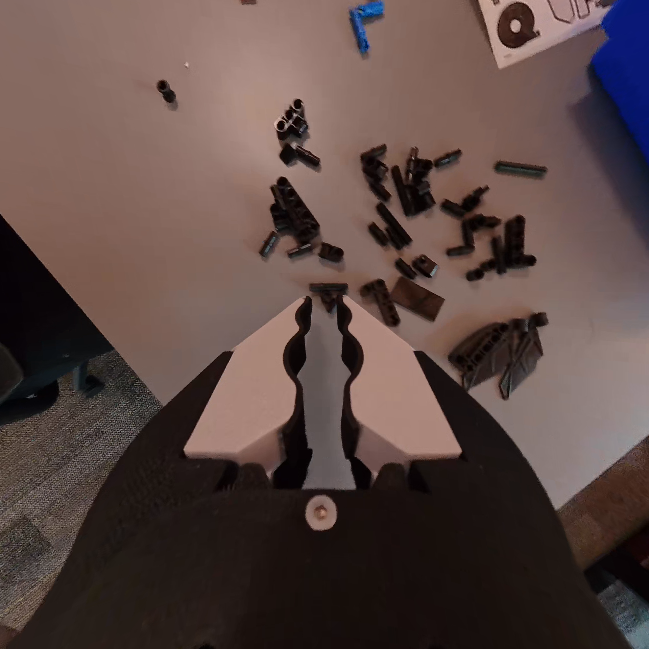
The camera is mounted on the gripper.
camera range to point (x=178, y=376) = 17 centimeters
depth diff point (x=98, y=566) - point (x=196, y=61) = -12 centimeters
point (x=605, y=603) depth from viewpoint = 96 centimeters
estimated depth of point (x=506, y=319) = 18 centimeters
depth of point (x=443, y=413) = 7 centimeters
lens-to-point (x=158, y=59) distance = 17 centimeters
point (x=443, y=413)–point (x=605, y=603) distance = 162 centimeters
